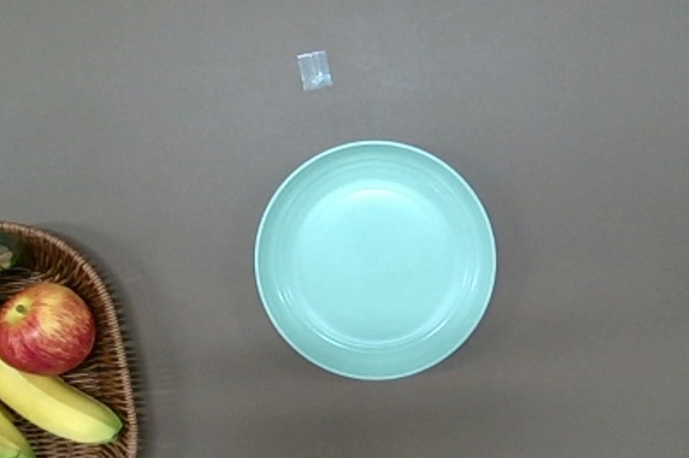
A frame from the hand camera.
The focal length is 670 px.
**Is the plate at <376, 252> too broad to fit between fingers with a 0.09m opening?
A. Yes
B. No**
A. Yes

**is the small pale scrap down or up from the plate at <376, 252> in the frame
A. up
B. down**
A. up

